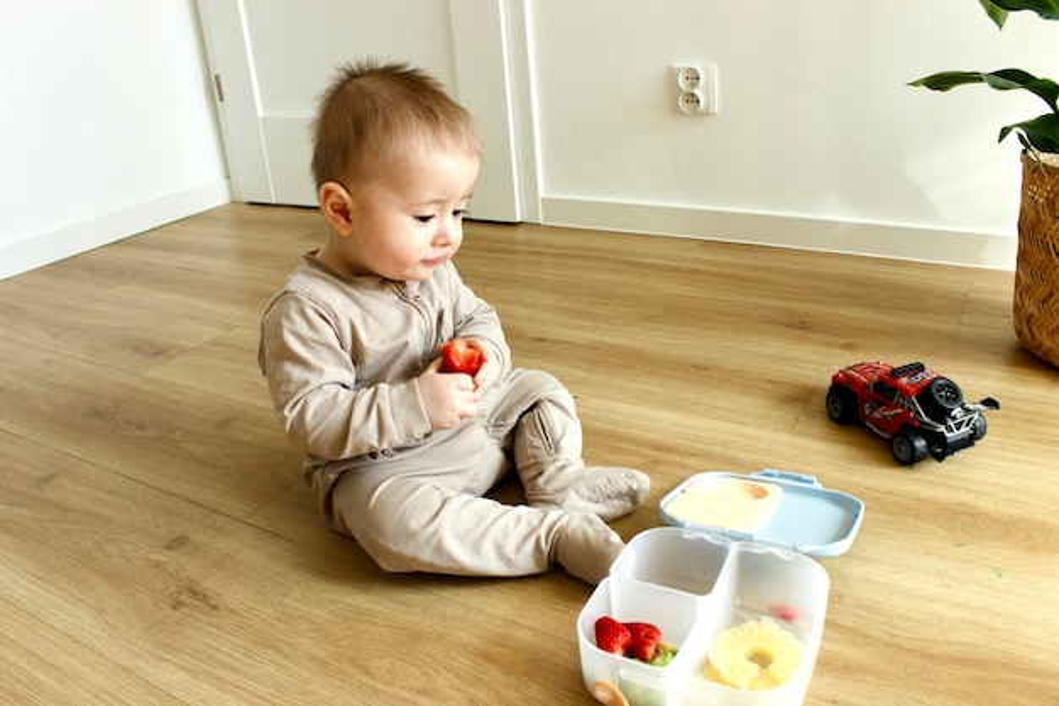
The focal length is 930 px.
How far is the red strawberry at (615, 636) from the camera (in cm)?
84.7
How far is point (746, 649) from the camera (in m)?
0.860
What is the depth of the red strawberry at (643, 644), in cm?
85.0
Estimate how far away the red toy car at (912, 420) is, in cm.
117.5
